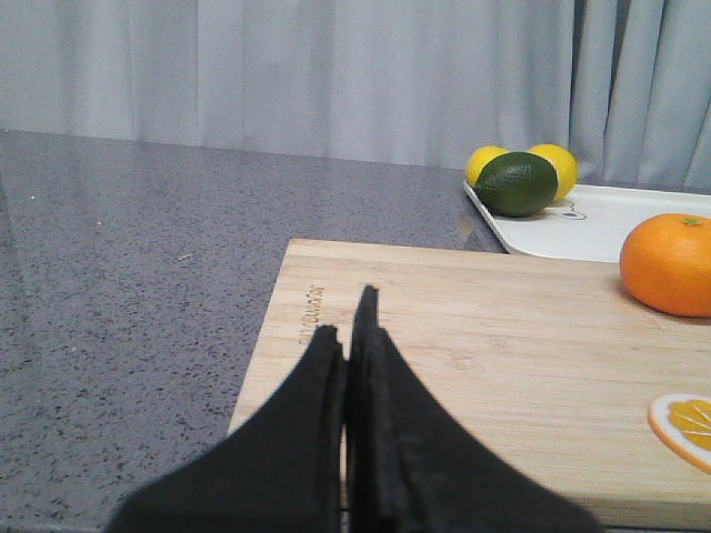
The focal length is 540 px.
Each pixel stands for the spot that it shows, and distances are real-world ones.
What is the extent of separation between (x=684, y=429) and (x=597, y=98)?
0.61m

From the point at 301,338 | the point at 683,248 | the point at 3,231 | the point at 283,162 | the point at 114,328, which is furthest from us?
the point at 283,162

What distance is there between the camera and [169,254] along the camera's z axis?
16.29 inches

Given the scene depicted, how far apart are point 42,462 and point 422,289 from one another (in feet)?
0.73

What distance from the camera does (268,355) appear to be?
0.875 ft

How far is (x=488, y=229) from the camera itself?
0.53 meters

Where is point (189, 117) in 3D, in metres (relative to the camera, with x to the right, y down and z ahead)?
(-0.233, -0.174, 0.764)

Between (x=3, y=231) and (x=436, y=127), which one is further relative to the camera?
(x=436, y=127)

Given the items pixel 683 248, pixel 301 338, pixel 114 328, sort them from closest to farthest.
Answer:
pixel 301 338 → pixel 114 328 → pixel 683 248

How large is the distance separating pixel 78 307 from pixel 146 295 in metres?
0.04

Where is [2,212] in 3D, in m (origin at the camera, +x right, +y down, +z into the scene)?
(-0.303, -0.025, 0.471)

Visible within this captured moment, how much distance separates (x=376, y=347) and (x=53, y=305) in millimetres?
292

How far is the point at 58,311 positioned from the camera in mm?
323

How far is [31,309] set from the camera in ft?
1.06

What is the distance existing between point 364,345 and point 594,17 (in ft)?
2.44

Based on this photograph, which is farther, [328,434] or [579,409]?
[579,409]

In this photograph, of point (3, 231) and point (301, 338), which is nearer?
point (301, 338)

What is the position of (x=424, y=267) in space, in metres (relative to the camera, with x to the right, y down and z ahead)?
(0.049, 0.018, 0.388)

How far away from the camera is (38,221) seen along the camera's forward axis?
0.46 metres

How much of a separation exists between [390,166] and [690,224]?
18.57 inches

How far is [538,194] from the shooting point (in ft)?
1.78

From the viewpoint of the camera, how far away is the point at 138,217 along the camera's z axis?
19.23 inches

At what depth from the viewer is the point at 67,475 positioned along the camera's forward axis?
0.21 m
